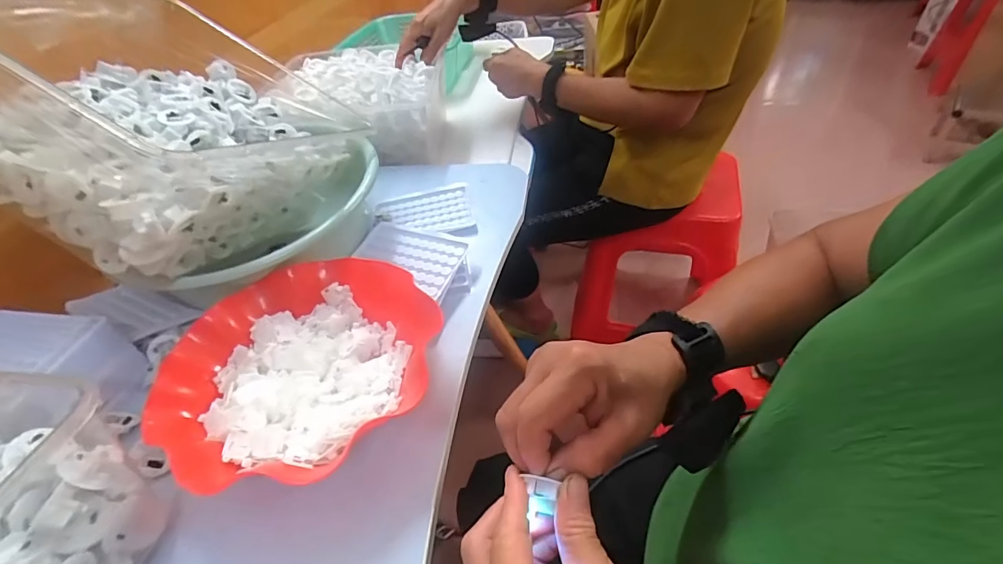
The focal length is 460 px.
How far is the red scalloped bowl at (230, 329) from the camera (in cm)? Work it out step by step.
Endpoints: (171, 469), (414, 278)
True span ≈ 27.1 cm
Span in pixels = √((414 - 171)² + (469 - 278)²) = 309 px
Depth = focal length · true span / span in pixels = 460 · 27.1 / 309 = 40.3 cm
